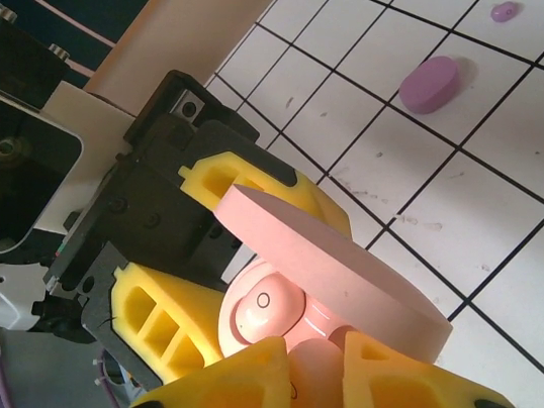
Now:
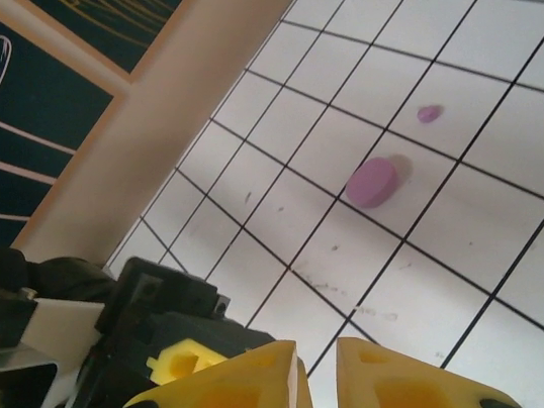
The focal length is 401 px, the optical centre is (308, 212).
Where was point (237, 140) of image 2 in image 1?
[282, 45]
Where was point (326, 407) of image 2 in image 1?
hidden
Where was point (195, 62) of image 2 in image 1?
out of view
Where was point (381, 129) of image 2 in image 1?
[446, 31]
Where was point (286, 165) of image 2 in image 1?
[334, 69]
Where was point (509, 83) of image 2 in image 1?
out of view
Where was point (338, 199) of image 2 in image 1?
[388, 104]
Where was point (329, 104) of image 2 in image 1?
[388, 5]
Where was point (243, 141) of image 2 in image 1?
[289, 46]
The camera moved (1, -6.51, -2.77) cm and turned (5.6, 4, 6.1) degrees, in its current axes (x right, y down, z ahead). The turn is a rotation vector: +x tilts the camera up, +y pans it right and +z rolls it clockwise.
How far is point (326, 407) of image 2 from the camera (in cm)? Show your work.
Match in image 1: hidden, so can't triangulate
Depth by eye ≈ 39.1 cm
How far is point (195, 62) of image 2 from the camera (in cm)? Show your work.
Match in image 1: out of view, so can't triangulate
Depth by eye ≈ 68.1 cm
